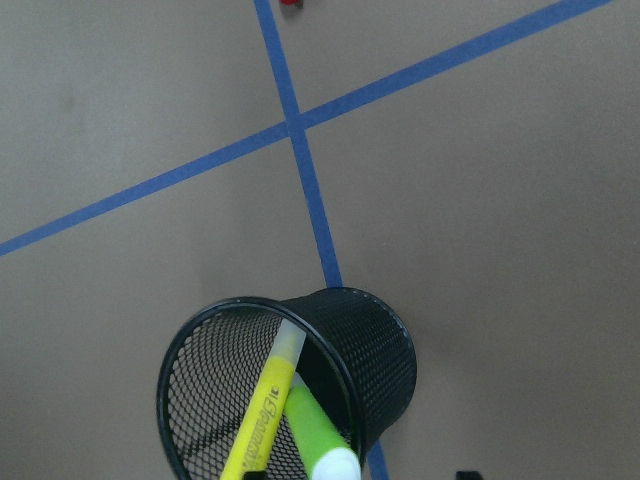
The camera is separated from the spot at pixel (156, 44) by 0.319 metres.
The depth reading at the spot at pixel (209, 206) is 0.299 metres.
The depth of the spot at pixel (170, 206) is 0.312 metres.
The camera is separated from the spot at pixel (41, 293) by 0.363 metres.
